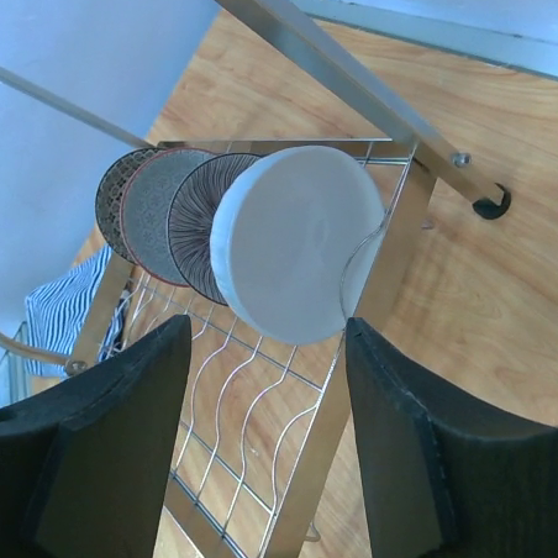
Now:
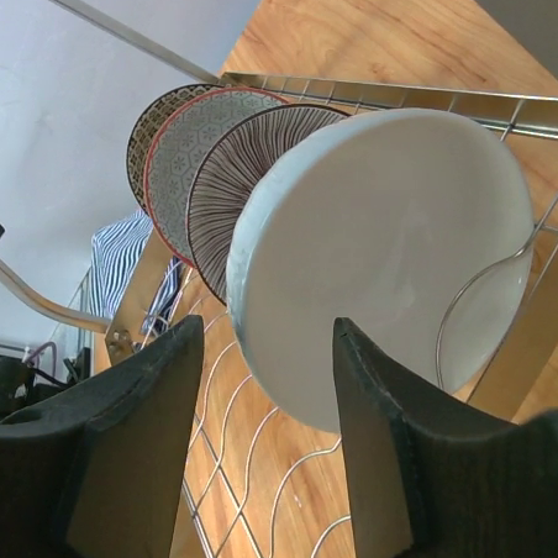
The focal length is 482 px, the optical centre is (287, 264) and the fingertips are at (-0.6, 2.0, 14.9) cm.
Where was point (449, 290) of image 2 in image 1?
[343, 255]
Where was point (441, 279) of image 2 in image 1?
[337, 248]
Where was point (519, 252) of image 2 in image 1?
[377, 229]
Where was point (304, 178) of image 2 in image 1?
[250, 195]
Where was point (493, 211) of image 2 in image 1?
[360, 204]
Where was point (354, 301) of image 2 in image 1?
[288, 275]
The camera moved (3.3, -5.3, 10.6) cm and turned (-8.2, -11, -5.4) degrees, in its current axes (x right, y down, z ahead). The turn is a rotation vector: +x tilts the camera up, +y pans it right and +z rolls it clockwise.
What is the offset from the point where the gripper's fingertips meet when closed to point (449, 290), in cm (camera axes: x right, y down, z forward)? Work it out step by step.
Same point in image 1: (343, 255)
Lens distortion: small
With the camera's turn undone = (343, 255) rotated by (8.2, 11, 5.4) degrees = (446, 194)
Parallax in y = 194 − 290 = -96 px
Pixels from centre = 194 − 264 = -70 px
Depth = (focal length × move down − pixels from centre × move ahead) ÷ parallax = (482 × (-5.3) − (-70) × 10.6) ÷ (-96) = (-2554.6 − (-742)) ÷ (-96) = -1812.6 ÷ (-96) = 18.9 cm
Right of the camera = (x − centre x) × depth ÷ focal length = (449 − 287) × 18.9 ÷ 482 = 6.4 cm
Down from the camera = (y − centre y) × depth ÷ focal length = (290 − 264) × 18.9 ÷ 482 = 1.0 cm
Offset = (right, down, depth) − fingertips = (6.4, 1.0, 18.9) − (-0.6, 2.0, 14.9) = (7.0, -1.0, 4.0) cm
Is that point where the fingertips would close? no
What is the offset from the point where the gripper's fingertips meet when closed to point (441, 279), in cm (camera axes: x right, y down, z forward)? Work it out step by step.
Same point in image 1: (337, 248)
Lens distortion: small
With the camera's turn undone = (337, 248) rotated by (8.2, 11, 5.4) degrees = (440, 186)
Parallax in y = 186 − 279 = -93 px
Pixels from centre = 186 − 264 = -78 px
Depth = (focal length × move down − pixels from centre × move ahead) ÷ parallax = (482 × (-5.3) − (-78) × 10.6) ÷ (-93) = (-2554.6 − (-826.8)) ÷ (-93) = -1727.8 ÷ (-93) = 18.6 cm
Right of the camera = (x − centre x) × depth ÷ focal length = (441 − 287) × 18.6 ÷ 482 = 5.9 cm
Down from the camera = (y − centre y) × depth ÷ focal length = (279 − 264) × 18.6 ÷ 482 = 0.6 cm
Offset = (right, down, depth) − fingertips = (5.9, 0.6, 18.6) − (-0.6, 2.0, 14.9) = (6.5, -1.4, 3.7) cm
Is that point where the fingertips would close? no
